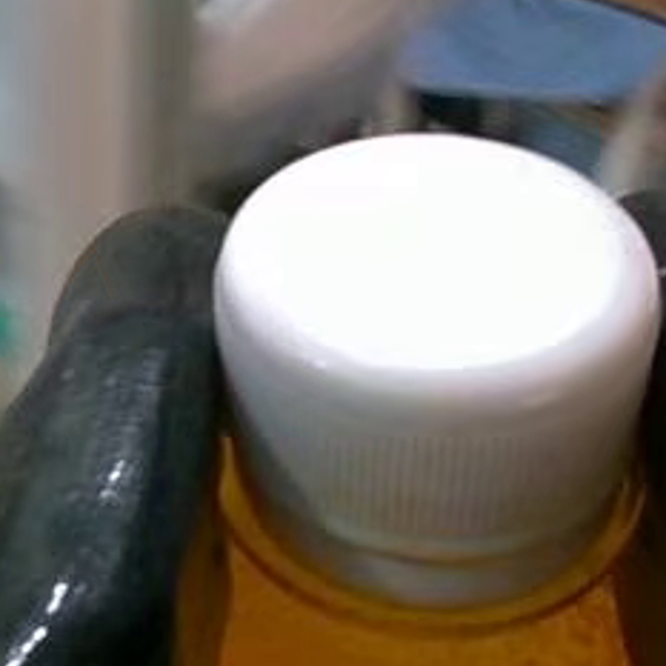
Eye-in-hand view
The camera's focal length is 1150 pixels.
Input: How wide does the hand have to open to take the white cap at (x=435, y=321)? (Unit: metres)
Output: Close to 0.026 m.
